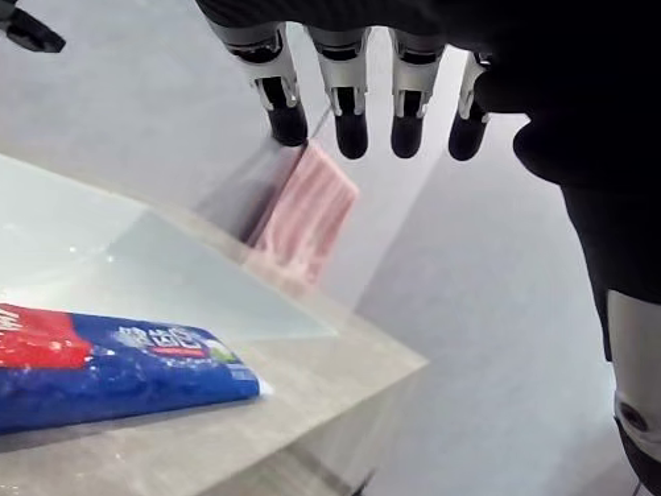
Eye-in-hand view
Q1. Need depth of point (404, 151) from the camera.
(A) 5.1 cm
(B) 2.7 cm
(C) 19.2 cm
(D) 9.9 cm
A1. (C) 19.2 cm

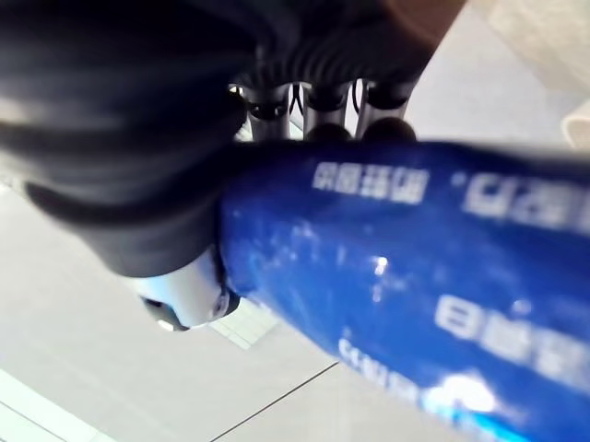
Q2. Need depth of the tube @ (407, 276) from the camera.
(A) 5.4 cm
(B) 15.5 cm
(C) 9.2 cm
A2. (A) 5.4 cm

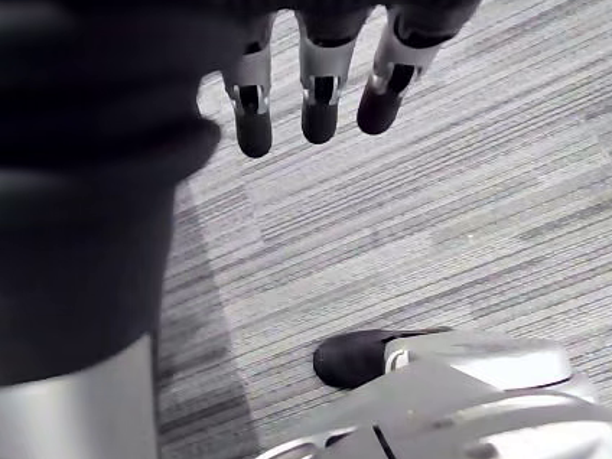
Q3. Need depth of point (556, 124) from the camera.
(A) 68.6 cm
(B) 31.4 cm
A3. (A) 68.6 cm

